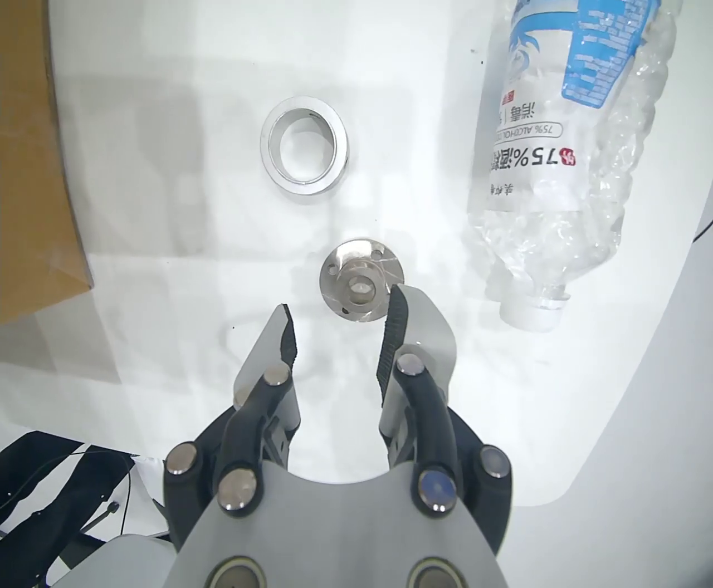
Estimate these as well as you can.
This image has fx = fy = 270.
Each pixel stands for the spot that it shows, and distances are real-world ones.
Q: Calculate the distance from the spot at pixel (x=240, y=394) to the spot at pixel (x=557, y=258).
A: About 138 millimetres apart.
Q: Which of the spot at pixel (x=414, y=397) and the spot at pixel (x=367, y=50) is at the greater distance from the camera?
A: It's the spot at pixel (x=367, y=50).
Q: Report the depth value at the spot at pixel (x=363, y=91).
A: 144 millimetres from the camera.
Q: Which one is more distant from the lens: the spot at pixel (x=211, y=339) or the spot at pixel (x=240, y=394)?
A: That would be the spot at pixel (x=211, y=339).
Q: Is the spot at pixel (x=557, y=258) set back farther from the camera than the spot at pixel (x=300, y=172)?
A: no
